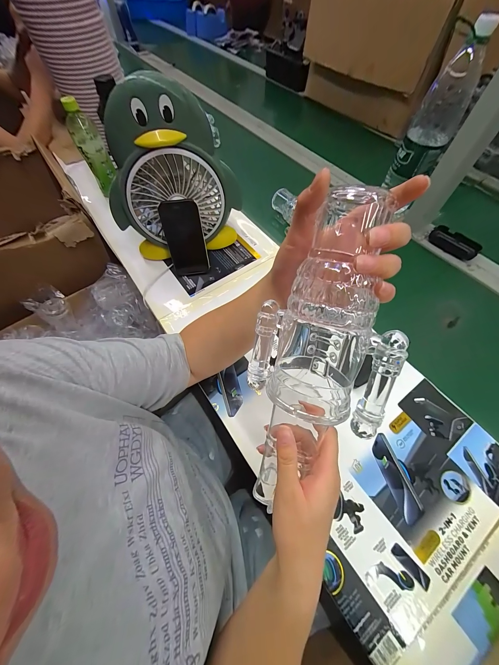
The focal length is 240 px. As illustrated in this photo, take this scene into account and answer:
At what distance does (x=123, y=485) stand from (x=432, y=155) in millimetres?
810

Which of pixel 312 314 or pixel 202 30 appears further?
pixel 202 30

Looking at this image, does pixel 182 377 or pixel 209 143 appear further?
pixel 209 143

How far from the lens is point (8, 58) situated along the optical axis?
122.8 centimetres

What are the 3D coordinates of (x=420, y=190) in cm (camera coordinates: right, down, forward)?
(11.6, -9.6, 16.1)

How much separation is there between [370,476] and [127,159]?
64.3 centimetres

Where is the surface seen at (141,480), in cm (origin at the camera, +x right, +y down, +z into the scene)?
(-12.1, 16.5, 26.6)

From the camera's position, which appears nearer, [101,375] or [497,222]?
[101,375]

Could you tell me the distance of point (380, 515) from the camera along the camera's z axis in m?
0.336

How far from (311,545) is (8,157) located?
1.237 metres

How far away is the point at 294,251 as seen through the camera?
0.665 ft

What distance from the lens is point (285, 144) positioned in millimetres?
1006

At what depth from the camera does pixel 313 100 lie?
1.030 meters

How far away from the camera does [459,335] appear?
49.5cm

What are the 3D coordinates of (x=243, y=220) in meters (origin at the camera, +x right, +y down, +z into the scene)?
(-0.015, -0.265, 0.562)

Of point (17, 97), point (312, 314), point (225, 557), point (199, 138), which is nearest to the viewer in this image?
point (312, 314)

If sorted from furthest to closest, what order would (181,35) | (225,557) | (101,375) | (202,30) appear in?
(181,35) → (202,30) → (225,557) → (101,375)

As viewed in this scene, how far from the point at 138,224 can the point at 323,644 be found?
88.3cm

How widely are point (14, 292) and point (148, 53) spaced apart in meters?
1.821

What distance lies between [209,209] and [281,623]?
0.602 m

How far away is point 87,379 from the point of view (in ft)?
0.822

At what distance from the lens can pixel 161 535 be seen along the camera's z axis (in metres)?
0.242

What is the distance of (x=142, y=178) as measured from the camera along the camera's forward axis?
43.0 centimetres
